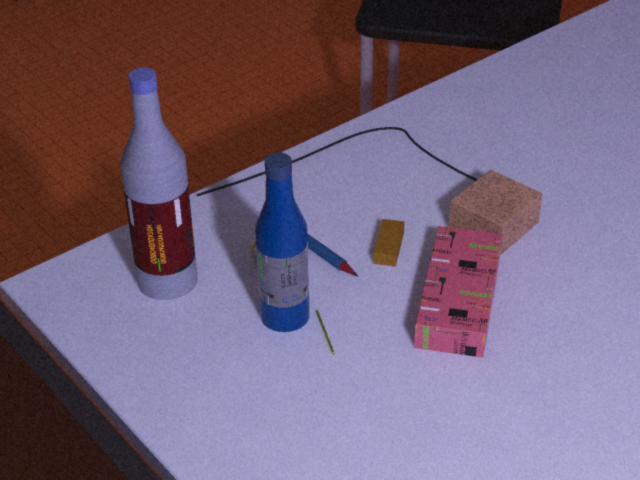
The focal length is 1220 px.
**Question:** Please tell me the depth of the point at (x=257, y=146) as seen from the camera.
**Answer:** roughly 3.12 meters

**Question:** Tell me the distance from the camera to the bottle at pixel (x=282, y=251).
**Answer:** roughly 1.39 meters

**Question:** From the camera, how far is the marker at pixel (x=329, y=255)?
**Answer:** roughly 1.55 meters

